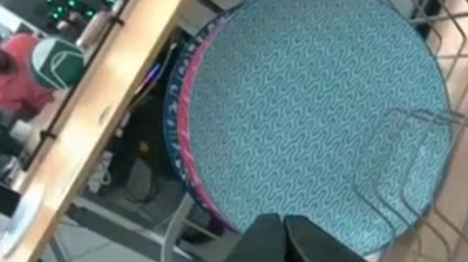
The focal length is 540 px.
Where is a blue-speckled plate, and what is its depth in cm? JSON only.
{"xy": [312, 103], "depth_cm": 41.5}
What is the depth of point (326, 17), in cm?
41.8
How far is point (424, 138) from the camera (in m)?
0.424
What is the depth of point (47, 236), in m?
1.630
